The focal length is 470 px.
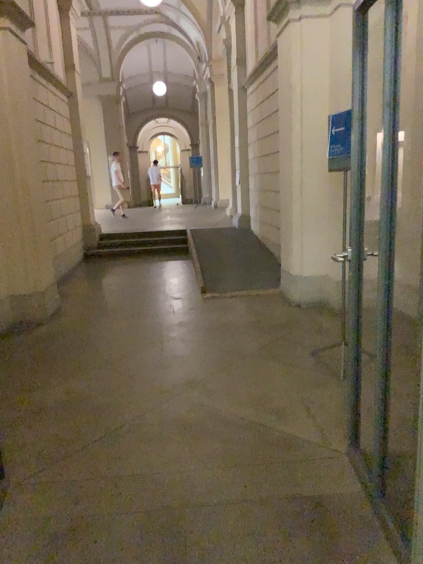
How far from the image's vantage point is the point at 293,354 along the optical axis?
3.74 m

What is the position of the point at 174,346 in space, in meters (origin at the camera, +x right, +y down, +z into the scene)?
(-0.33, 0.57, 4.05)

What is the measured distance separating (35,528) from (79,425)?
0.84 meters

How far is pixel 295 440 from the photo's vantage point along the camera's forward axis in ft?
8.33

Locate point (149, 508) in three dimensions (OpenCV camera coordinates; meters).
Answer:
(-0.27, 1.00, 2.06)

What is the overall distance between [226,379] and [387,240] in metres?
1.90

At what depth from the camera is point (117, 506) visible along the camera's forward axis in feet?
6.84

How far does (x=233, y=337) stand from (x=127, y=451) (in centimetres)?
187

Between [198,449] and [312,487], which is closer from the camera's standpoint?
[312,487]

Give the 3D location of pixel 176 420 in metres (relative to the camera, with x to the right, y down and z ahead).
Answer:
(-0.22, 0.84, 2.80)

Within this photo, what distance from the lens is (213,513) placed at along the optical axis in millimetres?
2014

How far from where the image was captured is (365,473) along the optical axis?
2.19m

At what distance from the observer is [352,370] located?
227cm

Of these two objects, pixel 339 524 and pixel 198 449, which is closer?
pixel 339 524

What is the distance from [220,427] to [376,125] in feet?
5.90

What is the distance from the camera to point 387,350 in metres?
1.80

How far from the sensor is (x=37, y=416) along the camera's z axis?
292cm

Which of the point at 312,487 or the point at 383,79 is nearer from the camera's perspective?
the point at 383,79

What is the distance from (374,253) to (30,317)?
4.09 meters

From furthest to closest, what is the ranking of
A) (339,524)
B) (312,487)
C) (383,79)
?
(312,487), (339,524), (383,79)

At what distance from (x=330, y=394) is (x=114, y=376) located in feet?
5.07

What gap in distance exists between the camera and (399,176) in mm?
1651

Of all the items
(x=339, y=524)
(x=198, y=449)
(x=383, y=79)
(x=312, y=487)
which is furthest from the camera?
(x=198, y=449)
